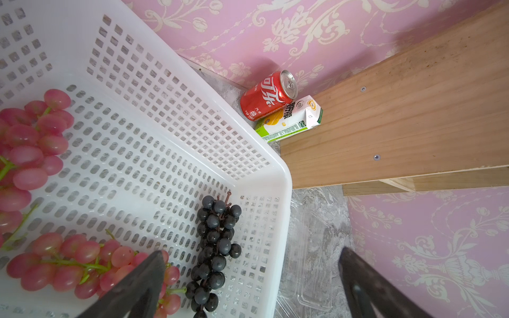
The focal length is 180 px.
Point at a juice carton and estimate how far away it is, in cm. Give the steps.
Location: (288, 120)
Edge pixels: (283, 109), (296, 133)
Size in pixels = sqrt((296 - 283)**2 + (133 - 109)**2) = 27 px
True size ~ 5.4 cm
Distance = focal length * true size / size in pixels = 180 * 5.4 / 27 = 36.0 cm
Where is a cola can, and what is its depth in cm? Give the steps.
Location: (268, 95)
Edge pixels: (242, 111), (295, 80)
Size in pixels = sqrt((295 - 242)**2 + (111 - 80)**2) = 61 px
True size ~ 12.1 cm
Distance = focal length * true size / size in pixels = 180 * 12.1 / 61 = 35.7 cm
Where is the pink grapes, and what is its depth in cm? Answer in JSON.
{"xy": [69, 261], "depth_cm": 16.3}
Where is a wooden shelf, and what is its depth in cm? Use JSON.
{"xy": [399, 109], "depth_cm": 29.8}
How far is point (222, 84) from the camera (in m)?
0.376
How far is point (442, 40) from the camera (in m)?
0.272
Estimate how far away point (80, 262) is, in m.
0.163
